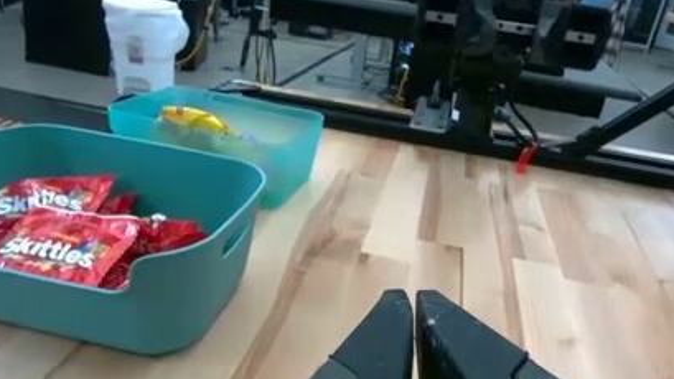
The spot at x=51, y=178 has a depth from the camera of 39.4 centimeters.
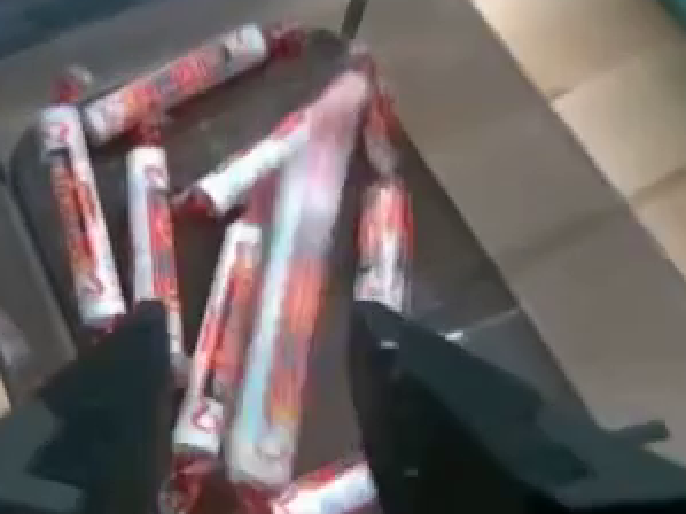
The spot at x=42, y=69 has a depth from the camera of 20.4 centimeters.
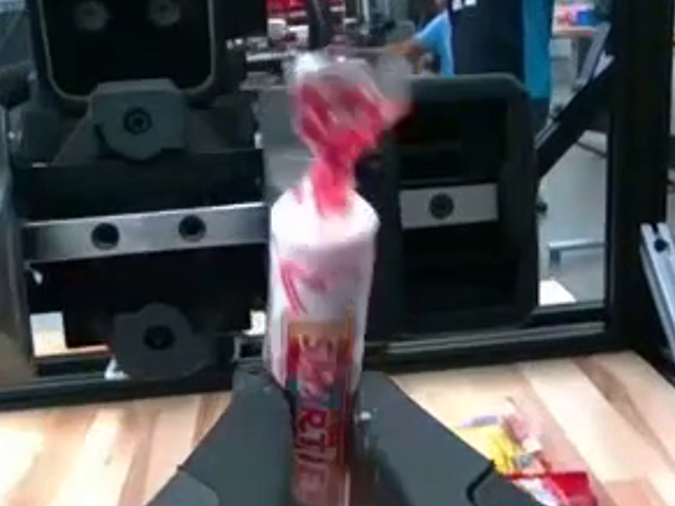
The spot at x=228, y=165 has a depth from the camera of 17.6 centimeters.
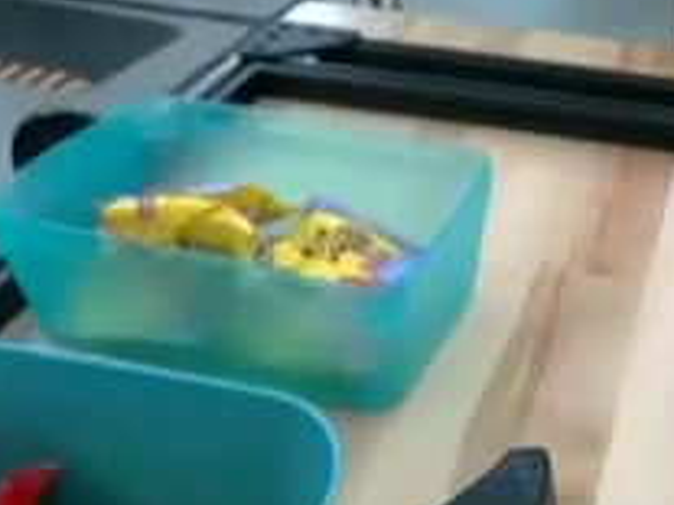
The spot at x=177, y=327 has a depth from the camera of 46.0 centimeters.
